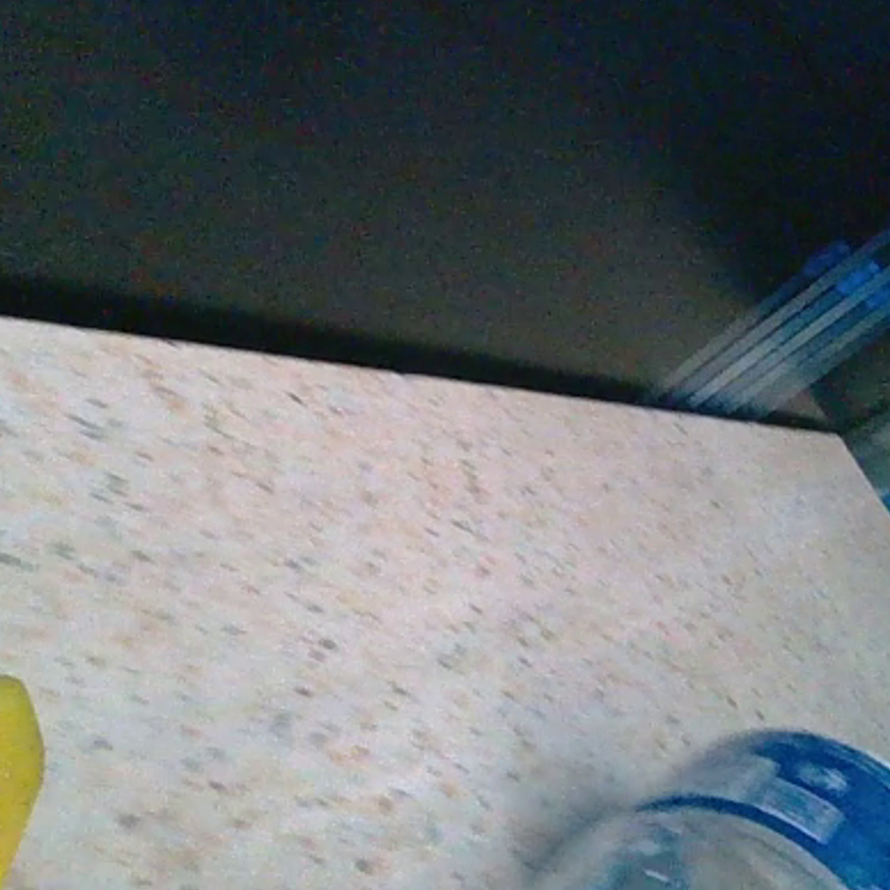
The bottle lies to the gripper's right.
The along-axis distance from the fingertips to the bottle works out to 31 mm.
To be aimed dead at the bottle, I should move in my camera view down.
